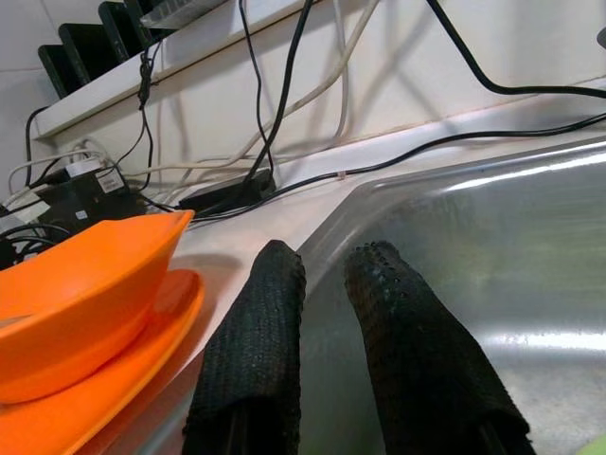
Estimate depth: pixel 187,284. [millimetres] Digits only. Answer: 261
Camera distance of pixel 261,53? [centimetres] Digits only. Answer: 47.7
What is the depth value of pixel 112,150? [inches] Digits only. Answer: 26.8
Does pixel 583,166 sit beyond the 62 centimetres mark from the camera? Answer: No
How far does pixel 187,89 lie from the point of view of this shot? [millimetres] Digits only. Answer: 553
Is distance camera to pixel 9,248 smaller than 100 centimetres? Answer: Yes
